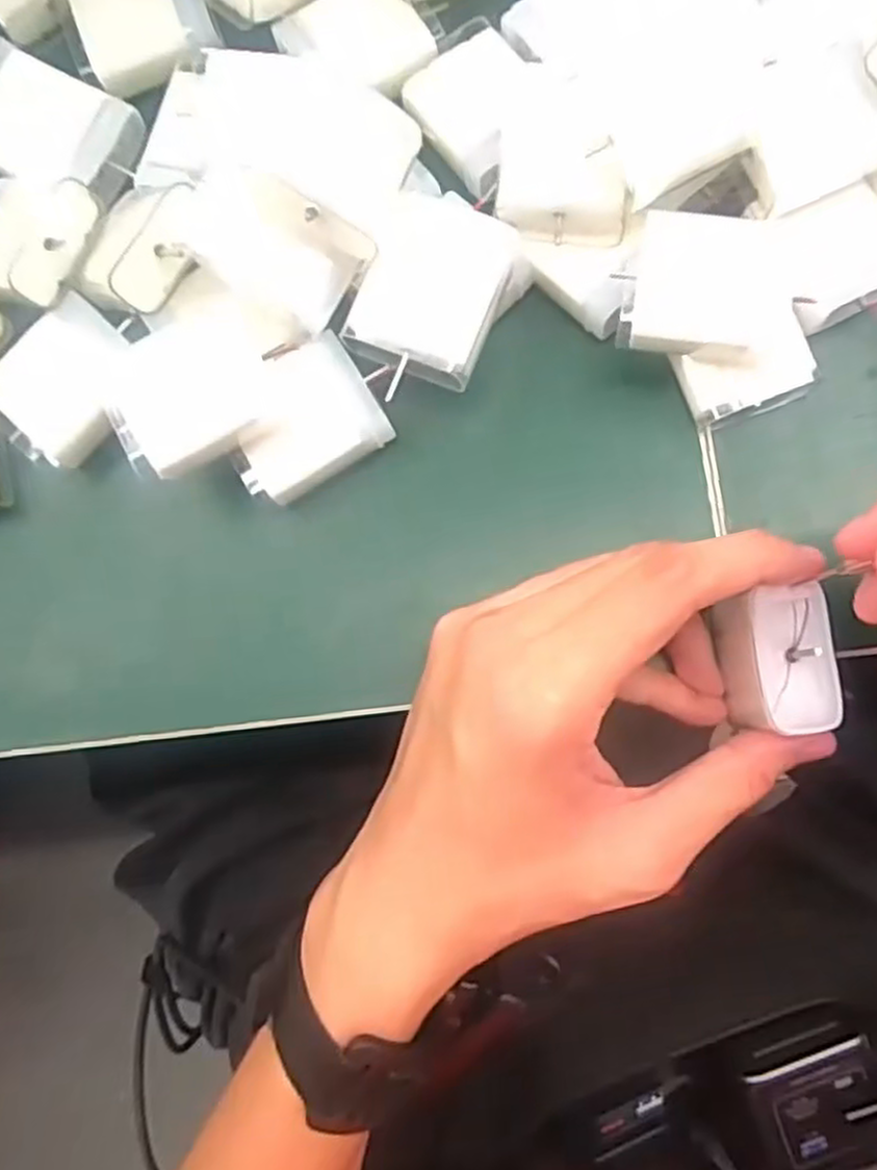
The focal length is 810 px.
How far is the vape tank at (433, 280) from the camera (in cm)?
25.8
